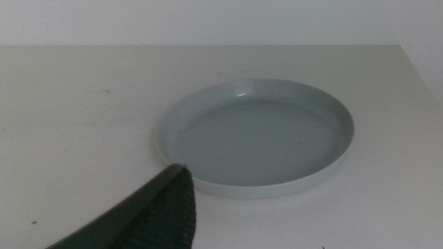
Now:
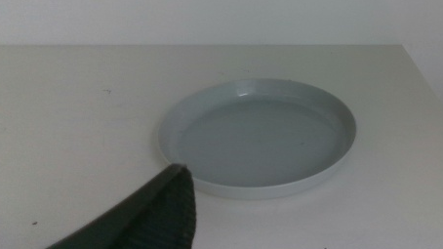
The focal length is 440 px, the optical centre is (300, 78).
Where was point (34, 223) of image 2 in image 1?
[34, 222]
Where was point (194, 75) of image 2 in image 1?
[193, 76]
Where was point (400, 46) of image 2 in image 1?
[398, 46]
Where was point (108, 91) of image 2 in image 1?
[107, 91]
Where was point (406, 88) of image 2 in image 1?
[404, 88]
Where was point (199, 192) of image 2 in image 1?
[199, 192]
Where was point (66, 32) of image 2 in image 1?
[65, 33]
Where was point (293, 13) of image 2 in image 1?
[291, 13]
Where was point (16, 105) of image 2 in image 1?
[15, 106]
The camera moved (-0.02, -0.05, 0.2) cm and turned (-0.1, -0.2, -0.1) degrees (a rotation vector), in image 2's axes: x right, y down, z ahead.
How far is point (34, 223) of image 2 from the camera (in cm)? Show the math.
In image 1: (34, 222)
Lens distortion: small
With the camera's turn undone = (34, 222) rotated by (0.1, 0.2, 0.1) degrees = (36, 220)
Disparity in y = 220 - 223 = -3 px, too small to triangulate
Depth ≈ 32.9 cm
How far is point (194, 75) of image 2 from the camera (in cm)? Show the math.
In image 1: (193, 76)
Lens distortion: small
With the camera's turn undone = (193, 76) rotated by (0.1, 0.2, 0.1) degrees = (195, 75)
Disparity in x = 195 - 194 = 1 px, too small to triangulate
Depth ≈ 55.6 cm
